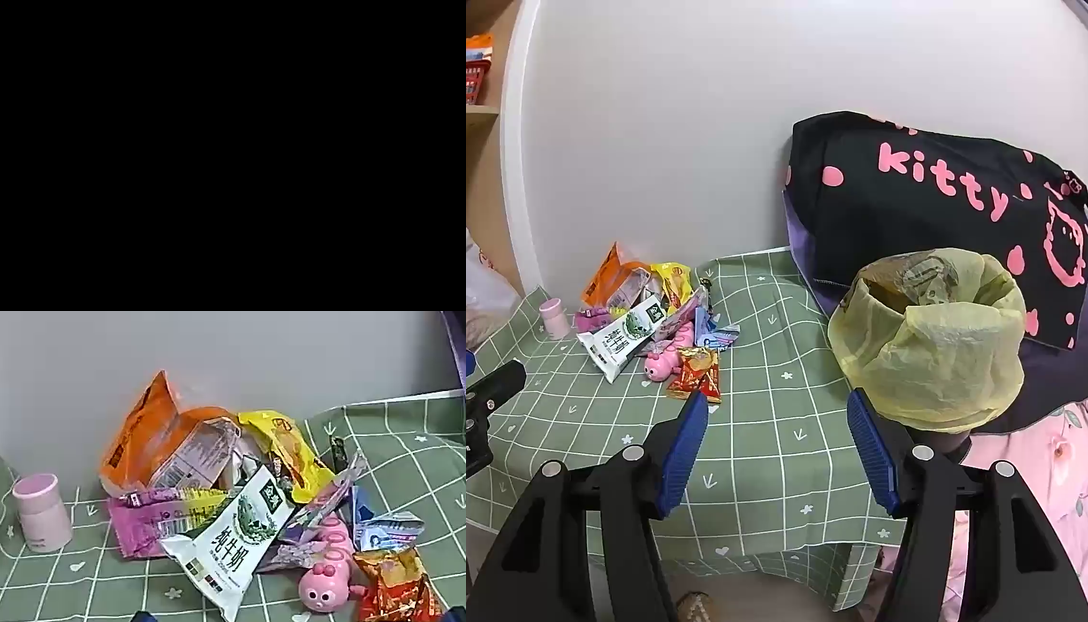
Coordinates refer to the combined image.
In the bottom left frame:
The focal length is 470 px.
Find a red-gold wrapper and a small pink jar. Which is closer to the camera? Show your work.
Red-gold wrapper: pixel (398, 600), depth ≈ 34.5 cm
Small pink jar: pixel (41, 512), depth ≈ 40.7 cm
Depths: 34.5 < 40.7
Closer to the camera: red-gold wrapper
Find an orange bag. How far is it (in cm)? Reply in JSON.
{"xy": [158, 440], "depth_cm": 47.9}
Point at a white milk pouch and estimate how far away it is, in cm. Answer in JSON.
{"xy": [234, 542], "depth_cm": 37.4}
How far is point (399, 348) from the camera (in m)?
0.53
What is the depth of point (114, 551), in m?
0.43
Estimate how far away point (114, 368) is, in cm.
47.2
